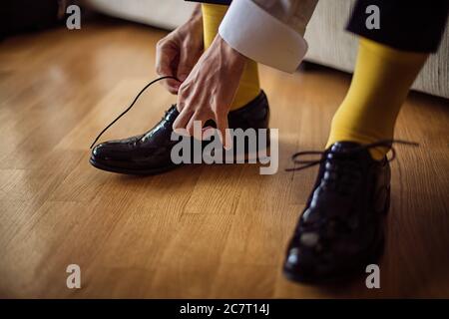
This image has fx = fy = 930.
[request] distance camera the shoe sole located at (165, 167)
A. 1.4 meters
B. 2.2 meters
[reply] A
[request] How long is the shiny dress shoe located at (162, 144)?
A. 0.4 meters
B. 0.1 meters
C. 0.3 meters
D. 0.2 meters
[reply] C
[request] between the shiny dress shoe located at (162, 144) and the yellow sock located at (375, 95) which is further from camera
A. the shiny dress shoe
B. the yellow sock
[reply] A
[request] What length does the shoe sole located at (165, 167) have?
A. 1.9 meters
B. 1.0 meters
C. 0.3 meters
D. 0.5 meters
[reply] C
